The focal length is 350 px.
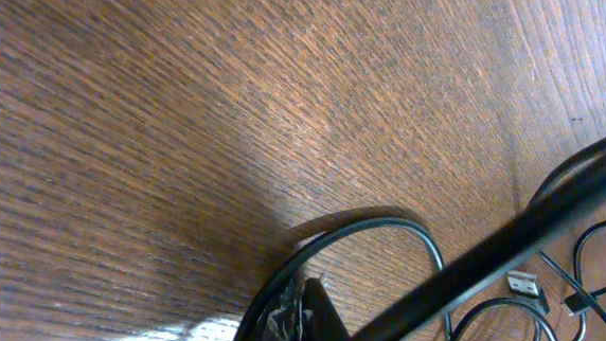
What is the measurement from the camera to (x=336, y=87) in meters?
0.09

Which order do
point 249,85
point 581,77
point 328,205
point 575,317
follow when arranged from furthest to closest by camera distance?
point 575,317 → point 581,77 → point 328,205 → point 249,85

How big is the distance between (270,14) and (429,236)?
9.2cm

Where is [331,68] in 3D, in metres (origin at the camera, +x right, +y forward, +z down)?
(0.007, 0.085, -0.025)

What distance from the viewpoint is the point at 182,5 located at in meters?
0.07

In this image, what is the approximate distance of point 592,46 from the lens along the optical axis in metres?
0.15

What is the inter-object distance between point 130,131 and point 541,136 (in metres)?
0.16

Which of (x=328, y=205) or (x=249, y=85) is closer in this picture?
(x=249, y=85)

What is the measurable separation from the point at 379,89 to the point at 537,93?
8.6cm

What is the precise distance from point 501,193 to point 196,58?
13.3 cm

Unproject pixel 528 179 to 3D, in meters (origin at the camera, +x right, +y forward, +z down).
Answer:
(0.101, 0.153, 0.004)

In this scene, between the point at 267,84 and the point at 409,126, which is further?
the point at 409,126

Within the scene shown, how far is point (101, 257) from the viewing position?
0.07 meters

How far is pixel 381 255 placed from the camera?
0.11 metres

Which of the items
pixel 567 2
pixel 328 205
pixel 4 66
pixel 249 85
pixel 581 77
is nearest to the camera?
pixel 4 66

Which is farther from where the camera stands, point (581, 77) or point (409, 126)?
point (581, 77)

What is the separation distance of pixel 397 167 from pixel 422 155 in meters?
0.01

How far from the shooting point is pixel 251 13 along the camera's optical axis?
0.07 metres

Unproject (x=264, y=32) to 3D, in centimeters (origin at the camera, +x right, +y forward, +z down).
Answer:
(-0.8, 7.4, -3.0)

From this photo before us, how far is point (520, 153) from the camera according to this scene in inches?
5.64

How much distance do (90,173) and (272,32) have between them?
0.152ft

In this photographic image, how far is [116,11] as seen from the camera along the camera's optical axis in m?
0.06

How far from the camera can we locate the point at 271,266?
9.2 cm
